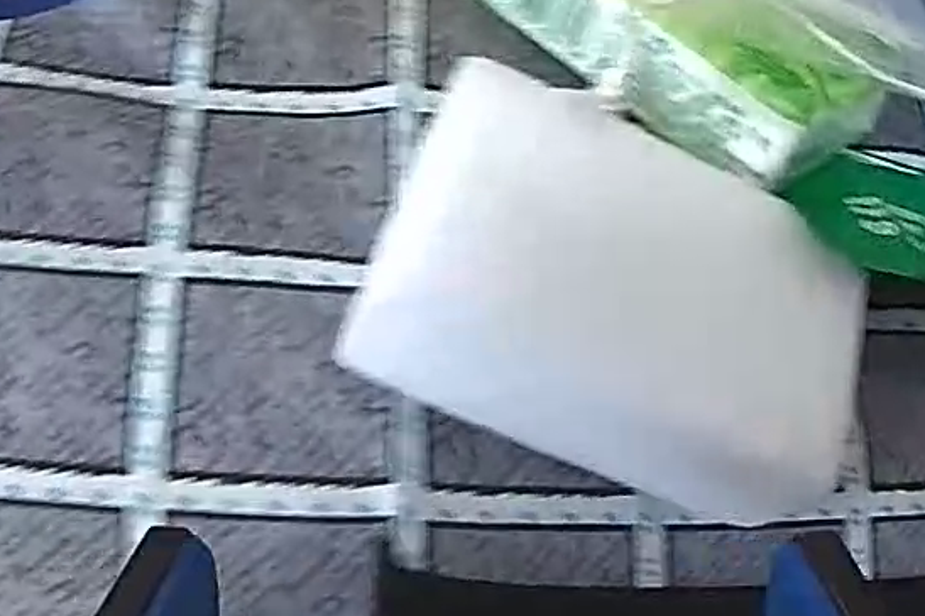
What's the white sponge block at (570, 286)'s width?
53 mm
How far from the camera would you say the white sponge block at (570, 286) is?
152 mm
